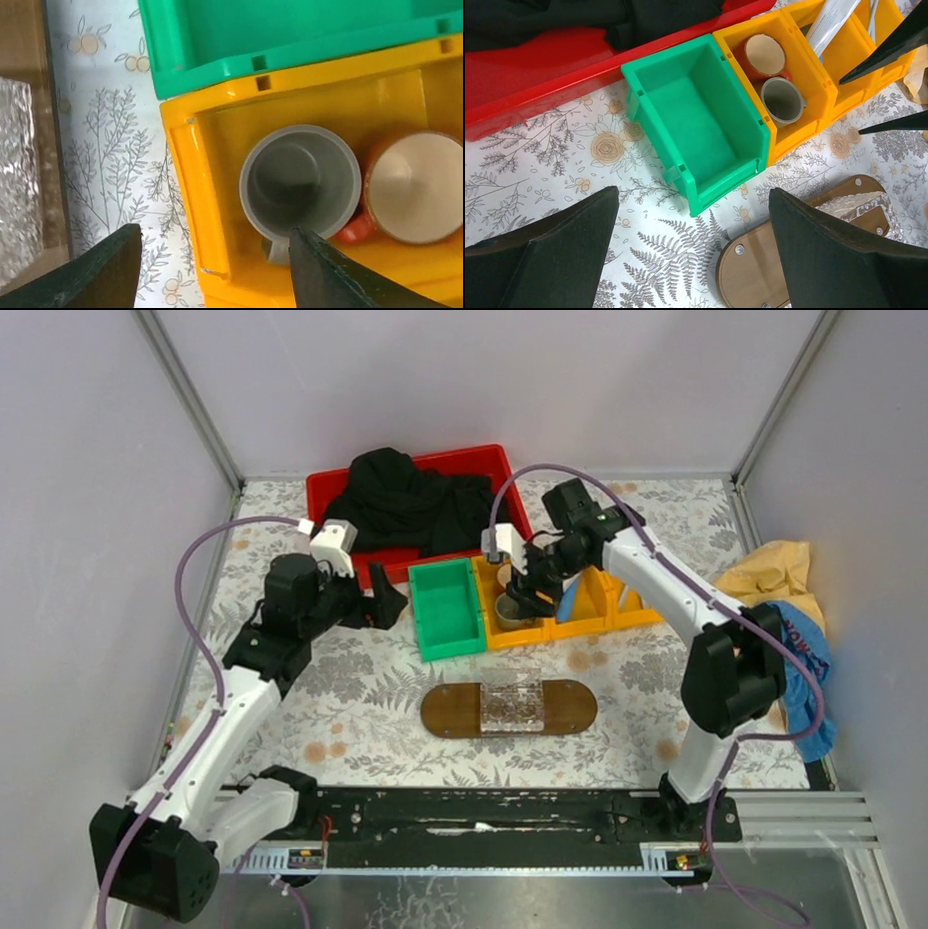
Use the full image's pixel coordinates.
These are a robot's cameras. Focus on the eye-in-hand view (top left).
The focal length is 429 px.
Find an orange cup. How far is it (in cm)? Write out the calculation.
Pixel: (421, 185)
Endpoints: (407, 243), (409, 133)
Size in pixels = √((409 - 407)² + (243 - 133)²) = 110 px
Real size ≈ 6.0 cm
Depth = focal length · real size / size in pixels = 429 · 6.0 / 110 = 23.4 cm
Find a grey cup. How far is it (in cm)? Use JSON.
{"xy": [300, 181], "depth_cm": 27.5}
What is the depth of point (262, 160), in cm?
26.7
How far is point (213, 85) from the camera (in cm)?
21.1
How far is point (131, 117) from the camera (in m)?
0.280
